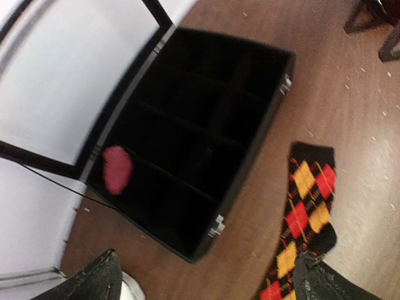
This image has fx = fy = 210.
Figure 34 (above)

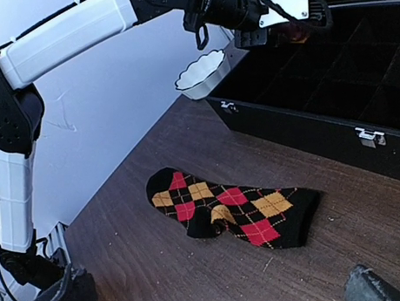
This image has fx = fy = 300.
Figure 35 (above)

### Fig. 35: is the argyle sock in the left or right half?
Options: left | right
right

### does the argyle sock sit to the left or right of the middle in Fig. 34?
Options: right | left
right

